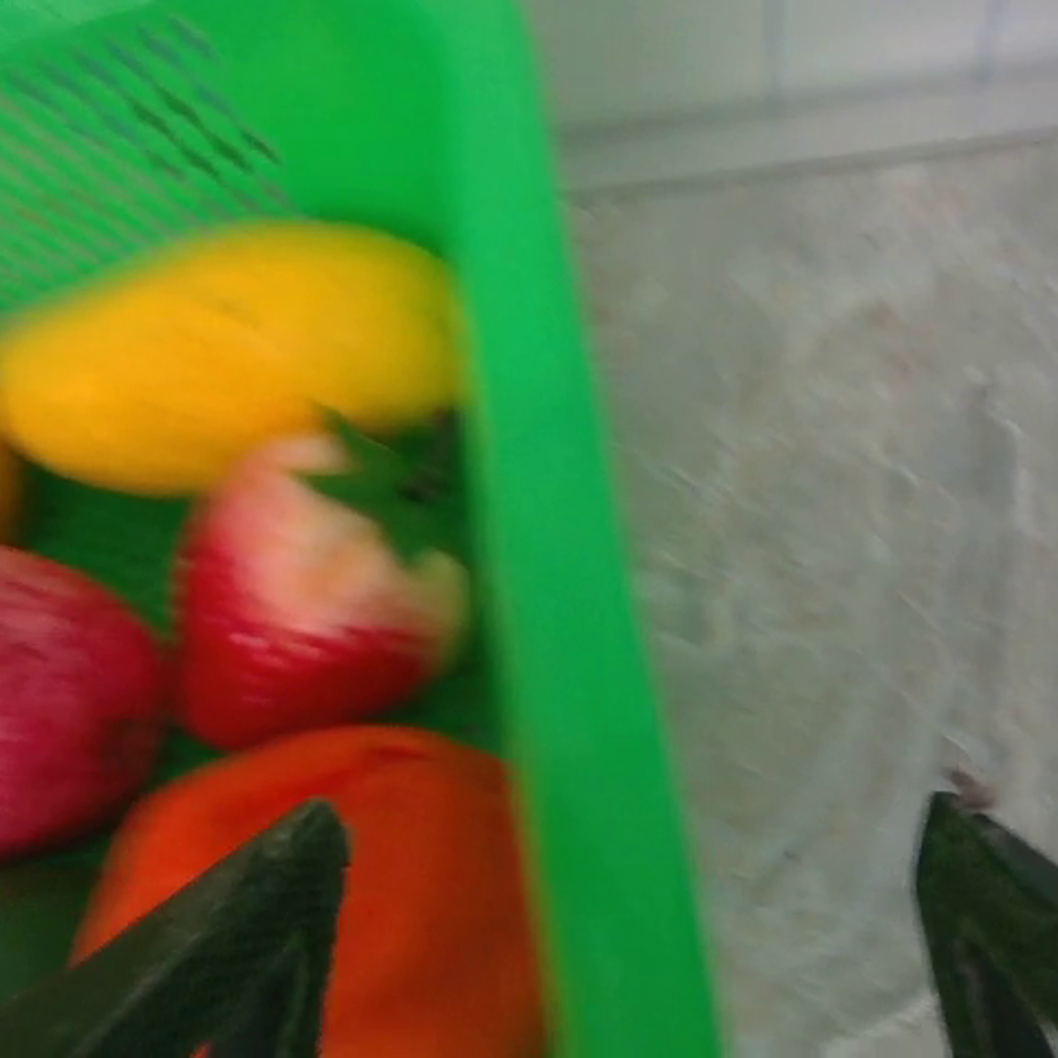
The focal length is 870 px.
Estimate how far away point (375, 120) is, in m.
0.173
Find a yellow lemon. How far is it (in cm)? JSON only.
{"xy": [214, 347], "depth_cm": 17.6}
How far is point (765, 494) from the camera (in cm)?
20.2
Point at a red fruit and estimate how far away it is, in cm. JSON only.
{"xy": [27, 671], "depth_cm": 15.7}
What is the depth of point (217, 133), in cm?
18.8
